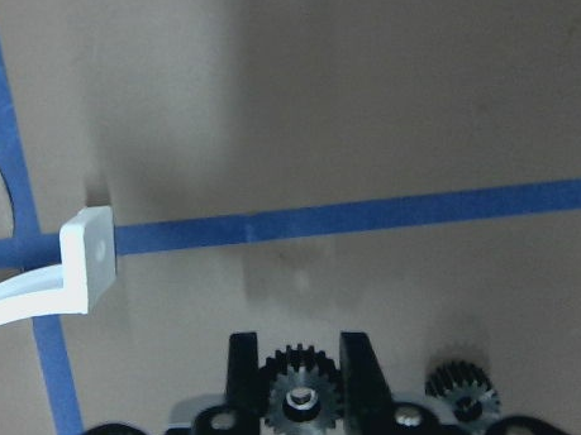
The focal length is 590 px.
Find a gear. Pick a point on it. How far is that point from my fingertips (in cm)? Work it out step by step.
Where the fingertips would meet: at (298, 369), depth ≈ 16.0 cm
Gear: at (301, 377), depth ≈ 13.9 cm
Forward = object depth − fingertip depth = 13.9 − 16.0 = -2.1 cm
Right of the fingertips ≈ -0.1 cm
Down from the fingertips ≈ -0.6 cm
Distance = √(forward² + right² + down²) = √((-2.1)² + (-0.1)² + (-0.6)²) = 2.2 cm
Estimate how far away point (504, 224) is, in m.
0.183
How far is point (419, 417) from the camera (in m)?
0.113
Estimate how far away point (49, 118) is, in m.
0.179
